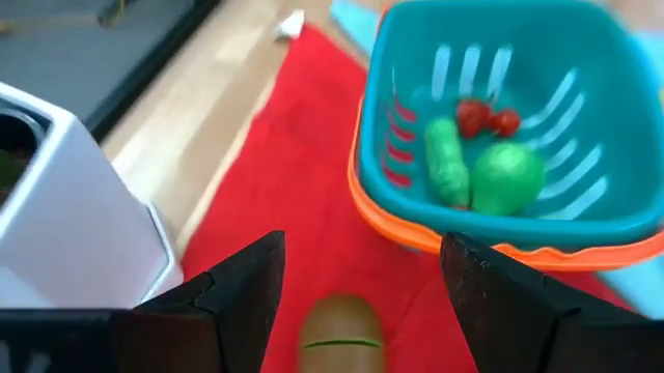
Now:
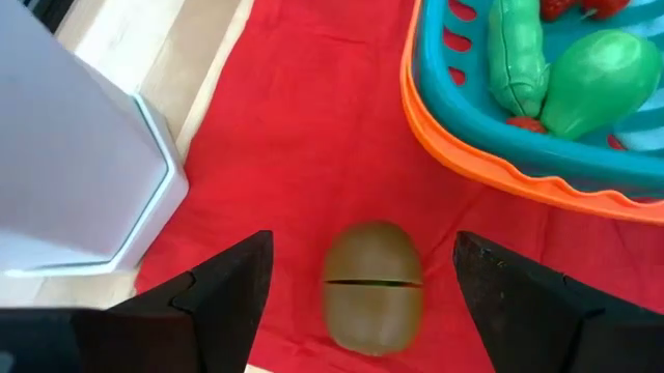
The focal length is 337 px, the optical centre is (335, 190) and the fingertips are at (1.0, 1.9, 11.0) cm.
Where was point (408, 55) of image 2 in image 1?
[352, 160]
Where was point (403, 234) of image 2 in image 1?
[368, 304]
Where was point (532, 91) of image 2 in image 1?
[459, 187]
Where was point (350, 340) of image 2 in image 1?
out of view
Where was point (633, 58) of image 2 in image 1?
[519, 160]
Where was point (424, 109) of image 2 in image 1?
[367, 197]
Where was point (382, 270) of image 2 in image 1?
[351, 332]
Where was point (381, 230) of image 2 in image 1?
[349, 300]
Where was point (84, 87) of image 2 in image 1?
[114, 188]
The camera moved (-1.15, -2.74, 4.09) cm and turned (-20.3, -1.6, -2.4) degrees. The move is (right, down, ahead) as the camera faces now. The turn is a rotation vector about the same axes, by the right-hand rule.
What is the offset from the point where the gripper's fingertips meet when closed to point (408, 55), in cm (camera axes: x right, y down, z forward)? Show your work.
In image 1: (352, 160)
Lens distortion: small
Without the rotation = (352, 160) rotated by (20.3, 1.6, 2.4) degrees = (368, 31)
Parallax in x = 368 - 408 = -40 px
Pixels from centre = 368 - 335 = 33 px
Depth = (focal length * move right - pixels from centre * move ahead) / parallax = (337 * (-1.15) - 33 * 4.09) / (-40) = (-387.55 - 134.97) / (-40) = -522.52 / (-40) = 13.1 cm
Right of the camera = (x - centre x) * depth / focal length = (408 - 335) * 13.1 / 337 = 2.8 cm
Down from the camera = (y - centre y) * depth / focal length = (55 - 190) * 13.1 / 337 = -5.2 cm
From the fingertips = (right, down, depth) - fingertips = (2.8, -5.2, 13.1) - (1.0, 1.9, 11.0) = (1.8, -7.1, 2.1) cm
Is that point where the fingertips would close? no
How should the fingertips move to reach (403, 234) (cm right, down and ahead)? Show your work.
In image 1: (368, 304)
Lens distortion: small
Without the rotation = (368, 304) rotated by (20.3, 1.6, 2.4) degrees = (373, 182)
Parallax in y = 182 - 234 = -52 px
Pixels from centre = 182 - 190 = -8 px
Depth = (focal length * move down - pixels from centre * move ahead) / parallax = (337 * (-2.74) - (-8) * 4.09) / (-52) = (-923.38 - (-32.72)) / (-52) = -890.66 / (-52) = 17.1 cm
Right of the camera = (x - centre x) * depth / focal length = (403 - 335) * 17.1 / 337 = 3.5 cm
Down from the camera = (y - centre y) * depth / focal length = (234 - 190) * 17.1 / 337 = 2.2 cm
From the fingertips = (right, down, depth) - fingertips = (3.5, 2.2, 17.1) - (1.0, 1.9, 11.0) = (2.5, 0.3, 6.1) cm
Is that point where the fingertips would close? no
